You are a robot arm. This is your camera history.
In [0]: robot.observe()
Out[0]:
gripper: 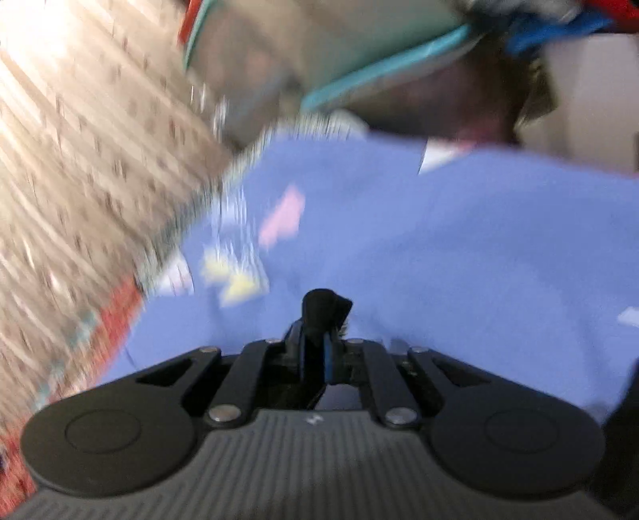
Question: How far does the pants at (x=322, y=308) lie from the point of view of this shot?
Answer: 0.133 m.

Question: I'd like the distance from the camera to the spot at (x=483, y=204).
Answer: 0.262 m.

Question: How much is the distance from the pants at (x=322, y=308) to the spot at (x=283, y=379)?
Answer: 0.047 m.

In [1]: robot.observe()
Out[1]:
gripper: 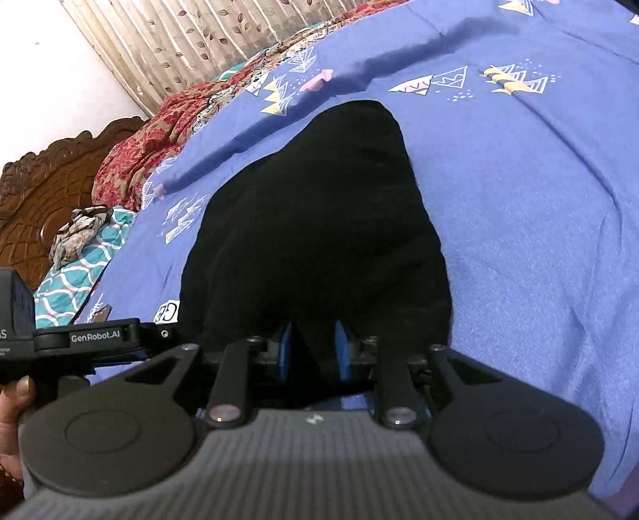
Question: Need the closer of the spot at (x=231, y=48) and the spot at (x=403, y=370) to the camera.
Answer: The spot at (x=403, y=370).

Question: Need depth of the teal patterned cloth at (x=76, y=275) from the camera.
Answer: 0.654 m.

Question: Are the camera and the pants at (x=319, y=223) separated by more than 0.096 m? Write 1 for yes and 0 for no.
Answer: 1

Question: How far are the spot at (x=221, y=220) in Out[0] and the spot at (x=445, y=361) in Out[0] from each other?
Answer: 0.452 m.

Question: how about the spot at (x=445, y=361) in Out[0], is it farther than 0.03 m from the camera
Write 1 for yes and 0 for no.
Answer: 1

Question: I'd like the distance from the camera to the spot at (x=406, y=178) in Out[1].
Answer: 0.176 m.

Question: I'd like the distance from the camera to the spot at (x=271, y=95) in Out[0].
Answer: 0.693 m.

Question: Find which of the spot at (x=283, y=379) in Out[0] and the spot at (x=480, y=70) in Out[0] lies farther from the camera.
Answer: The spot at (x=480, y=70) in Out[0].

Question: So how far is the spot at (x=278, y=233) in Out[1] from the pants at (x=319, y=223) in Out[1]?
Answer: 0.022 m.

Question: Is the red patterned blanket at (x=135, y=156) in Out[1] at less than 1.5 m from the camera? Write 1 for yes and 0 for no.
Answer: 1

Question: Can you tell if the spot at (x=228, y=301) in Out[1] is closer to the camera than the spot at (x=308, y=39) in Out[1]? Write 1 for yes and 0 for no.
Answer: 1

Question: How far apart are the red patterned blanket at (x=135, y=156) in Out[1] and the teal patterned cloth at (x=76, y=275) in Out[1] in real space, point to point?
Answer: 0.487 m.

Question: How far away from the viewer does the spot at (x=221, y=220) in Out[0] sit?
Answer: 0.477 m.

